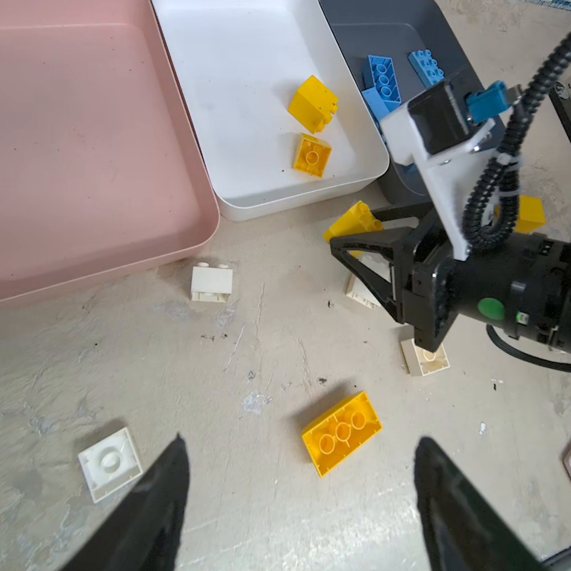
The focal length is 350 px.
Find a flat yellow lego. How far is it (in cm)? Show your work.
Pixel: (340, 433)
Endpoints: (310, 456), (372, 406)
Apparent size = √((372 - 310)² + (456 - 406)²) = 80 px
Actual size ≈ 6.4 cm
Depth = focal length · actual size / apparent size = 350 · 6.4 / 80 = 28.0 cm
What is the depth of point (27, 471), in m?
0.237
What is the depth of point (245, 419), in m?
0.286
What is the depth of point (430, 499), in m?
0.083
